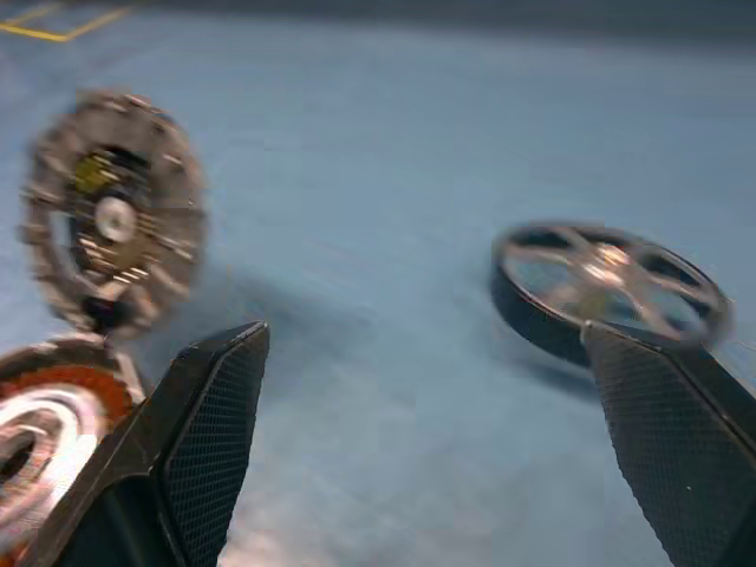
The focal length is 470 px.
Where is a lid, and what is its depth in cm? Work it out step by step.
Pixel: (113, 229)
Opposite edges: (107, 331), (121, 92)
Size in pixels = sqrt((121 - 107)^2 + (331 - 92)^2) = 239 px
Physical size ≈ 9.2 cm
Distance = focal length * physical size / size in pixels = 470 * 9.2 / 239 = 18.1 cm
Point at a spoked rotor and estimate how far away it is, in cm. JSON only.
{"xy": [562, 274], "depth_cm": 20.7}
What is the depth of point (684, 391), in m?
0.07
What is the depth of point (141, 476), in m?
0.06
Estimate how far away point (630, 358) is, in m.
0.08
